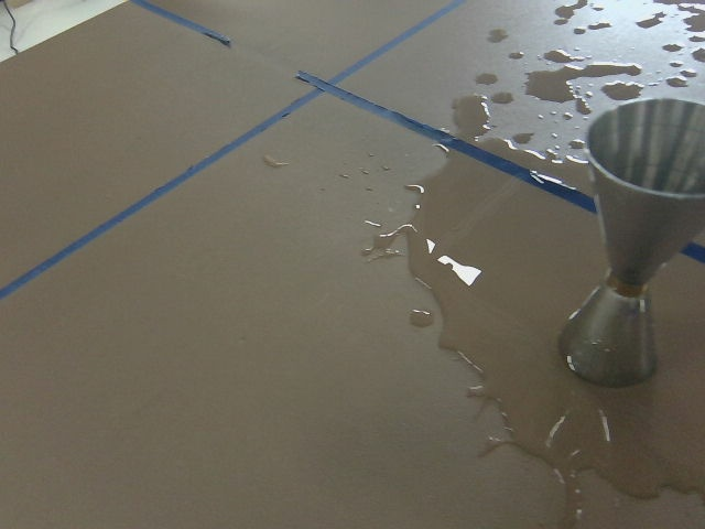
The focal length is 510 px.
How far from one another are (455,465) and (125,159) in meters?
0.350

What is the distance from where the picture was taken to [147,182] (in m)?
0.392

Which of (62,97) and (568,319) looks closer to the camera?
(568,319)

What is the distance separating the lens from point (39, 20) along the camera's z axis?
97.3 cm

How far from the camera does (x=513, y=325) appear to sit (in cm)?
25.6

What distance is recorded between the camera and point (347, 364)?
0.259 meters

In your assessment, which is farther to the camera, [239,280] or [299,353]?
[239,280]

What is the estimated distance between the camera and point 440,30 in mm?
464

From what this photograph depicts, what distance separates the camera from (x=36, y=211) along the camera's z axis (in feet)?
1.291

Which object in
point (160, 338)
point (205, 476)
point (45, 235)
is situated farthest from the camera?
point (45, 235)

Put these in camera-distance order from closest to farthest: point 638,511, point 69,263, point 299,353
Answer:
point 638,511
point 299,353
point 69,263

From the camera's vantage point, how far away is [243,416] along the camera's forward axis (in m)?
0.251

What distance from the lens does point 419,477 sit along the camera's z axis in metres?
0.218

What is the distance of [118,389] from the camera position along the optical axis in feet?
0.901

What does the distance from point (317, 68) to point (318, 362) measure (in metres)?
0.299

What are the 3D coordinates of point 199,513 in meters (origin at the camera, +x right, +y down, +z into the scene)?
(-0.067, 0.108, 0.225)

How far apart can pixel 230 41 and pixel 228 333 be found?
1.202 ft

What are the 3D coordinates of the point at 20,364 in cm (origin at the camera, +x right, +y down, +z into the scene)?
(-19.4, 5.7, 29.8)

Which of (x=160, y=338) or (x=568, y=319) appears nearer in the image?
(x=568, y=319)

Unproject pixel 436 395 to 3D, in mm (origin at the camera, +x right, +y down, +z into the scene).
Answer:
(39, 60, 240)

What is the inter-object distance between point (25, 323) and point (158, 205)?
4.50 inches

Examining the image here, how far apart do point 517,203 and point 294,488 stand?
203 millimetres

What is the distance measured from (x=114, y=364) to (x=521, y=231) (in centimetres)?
24.2
